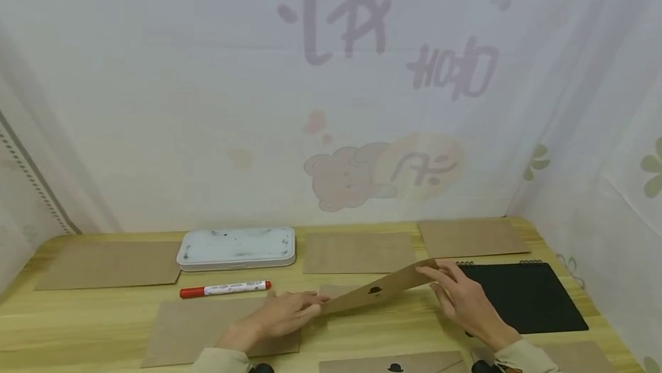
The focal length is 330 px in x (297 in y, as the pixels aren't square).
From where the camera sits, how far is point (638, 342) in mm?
453

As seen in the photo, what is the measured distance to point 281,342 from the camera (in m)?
0.491

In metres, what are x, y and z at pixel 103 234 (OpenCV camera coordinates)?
(-0.434, 0.104, 0.669)

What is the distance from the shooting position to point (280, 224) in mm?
672

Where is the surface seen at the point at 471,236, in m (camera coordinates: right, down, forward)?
(0.307, 0.120, 0.690)

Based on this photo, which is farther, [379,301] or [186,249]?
[186,249]

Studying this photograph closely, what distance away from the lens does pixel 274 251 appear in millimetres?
615

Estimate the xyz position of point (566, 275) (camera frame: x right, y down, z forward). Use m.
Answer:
(0.468, 0.195, 0.602)

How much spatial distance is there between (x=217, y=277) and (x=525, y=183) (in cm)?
64.6

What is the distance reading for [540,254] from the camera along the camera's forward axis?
2.135 ft

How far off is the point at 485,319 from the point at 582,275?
30.7 cm

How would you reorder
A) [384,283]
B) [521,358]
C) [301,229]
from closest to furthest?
[521,358]
[384,283]
[301,229]

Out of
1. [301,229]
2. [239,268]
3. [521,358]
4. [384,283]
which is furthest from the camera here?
[301,229]

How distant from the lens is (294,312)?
0.459 meters

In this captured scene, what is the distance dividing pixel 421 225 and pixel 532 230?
256mm

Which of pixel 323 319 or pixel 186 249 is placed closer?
pixel 323 319

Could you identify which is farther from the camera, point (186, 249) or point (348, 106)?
point (186, 249)

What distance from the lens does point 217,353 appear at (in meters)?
0.381

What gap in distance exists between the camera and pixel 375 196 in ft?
2.236

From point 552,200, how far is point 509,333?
359 mm

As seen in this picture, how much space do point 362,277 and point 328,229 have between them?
0.453ft

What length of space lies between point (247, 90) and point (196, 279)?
0.358 m

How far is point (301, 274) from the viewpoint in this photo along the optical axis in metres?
0.605
